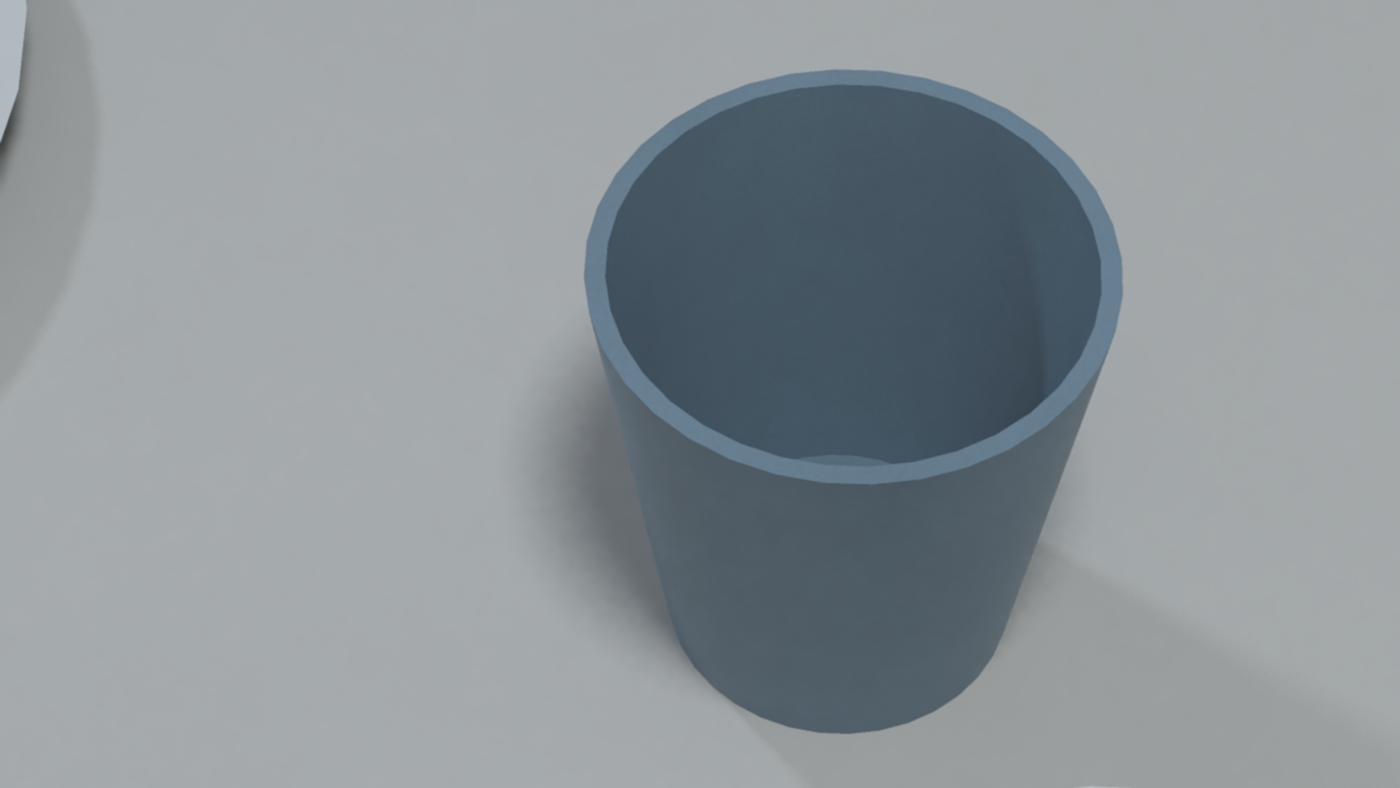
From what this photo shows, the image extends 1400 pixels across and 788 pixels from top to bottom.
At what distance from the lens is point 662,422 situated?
568 mm

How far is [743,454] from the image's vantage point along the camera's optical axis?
22.16 inches

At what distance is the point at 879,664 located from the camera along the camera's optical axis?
609 mm

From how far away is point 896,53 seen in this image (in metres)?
0.715

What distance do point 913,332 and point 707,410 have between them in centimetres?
3.4

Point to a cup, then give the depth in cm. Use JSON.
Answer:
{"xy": [848, 346], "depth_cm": 64.0}

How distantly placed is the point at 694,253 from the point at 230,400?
94mm

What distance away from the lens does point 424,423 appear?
0.665m

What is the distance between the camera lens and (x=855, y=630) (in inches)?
23.55

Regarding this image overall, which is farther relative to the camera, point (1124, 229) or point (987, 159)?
point (1124, 229)

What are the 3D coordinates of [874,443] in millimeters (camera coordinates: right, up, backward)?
(27, -8, -653)

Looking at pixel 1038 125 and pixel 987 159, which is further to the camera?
pixel 1038 125

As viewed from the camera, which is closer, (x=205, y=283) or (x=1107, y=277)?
(x=1107, y=277)

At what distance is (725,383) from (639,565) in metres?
0.033

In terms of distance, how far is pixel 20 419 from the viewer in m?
0.665

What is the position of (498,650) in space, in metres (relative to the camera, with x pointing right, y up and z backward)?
(-0.031, -0.039, -0.638)

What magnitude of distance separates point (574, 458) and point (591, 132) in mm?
69

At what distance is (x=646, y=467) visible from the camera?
58.8cm
